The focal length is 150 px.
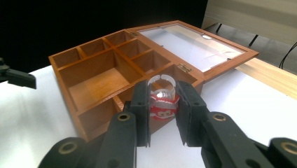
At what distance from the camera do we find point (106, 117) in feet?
0.808

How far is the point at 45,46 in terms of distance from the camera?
2.648 ft

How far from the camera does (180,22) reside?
483 mm

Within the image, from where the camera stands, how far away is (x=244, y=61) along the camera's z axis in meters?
0.312

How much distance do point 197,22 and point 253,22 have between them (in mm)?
466

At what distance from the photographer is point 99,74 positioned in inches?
13.63

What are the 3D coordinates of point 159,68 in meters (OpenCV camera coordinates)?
(0.020, -0.026, 0.269)

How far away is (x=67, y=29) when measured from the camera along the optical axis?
2.718ft

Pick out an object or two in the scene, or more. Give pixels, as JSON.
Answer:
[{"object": "small red-and-silver toy ring", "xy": [161, 106]}, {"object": "glass lid", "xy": [189, 43]}]

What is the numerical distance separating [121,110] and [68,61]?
0.717 ft

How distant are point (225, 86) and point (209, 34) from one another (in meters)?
0.179

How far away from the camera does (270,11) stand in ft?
3.898

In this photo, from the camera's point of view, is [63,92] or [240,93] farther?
[240,93]

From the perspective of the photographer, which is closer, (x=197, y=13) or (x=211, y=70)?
(x=211, y=70)

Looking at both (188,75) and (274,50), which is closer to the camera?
(188,75)

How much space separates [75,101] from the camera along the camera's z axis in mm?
293

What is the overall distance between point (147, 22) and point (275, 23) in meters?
1.023

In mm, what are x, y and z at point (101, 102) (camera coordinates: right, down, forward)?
(-69, 27, 223)
